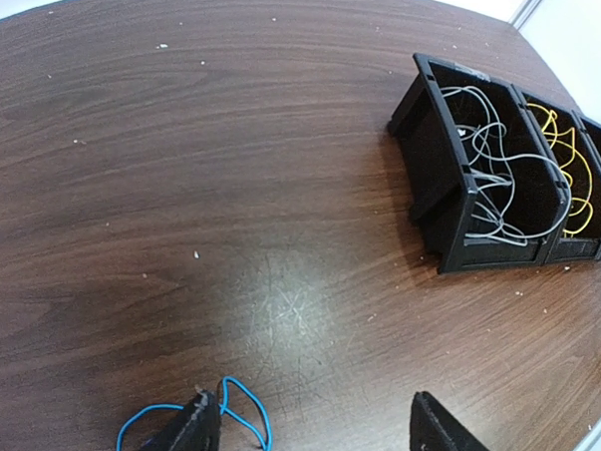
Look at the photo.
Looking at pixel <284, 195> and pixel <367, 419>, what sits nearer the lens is pixel <367, 419>.
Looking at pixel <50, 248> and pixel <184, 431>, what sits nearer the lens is pixel <184, 431>.
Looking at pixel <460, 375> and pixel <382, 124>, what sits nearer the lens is pixel <460, 375>.
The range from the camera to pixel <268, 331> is 210 millimetres.
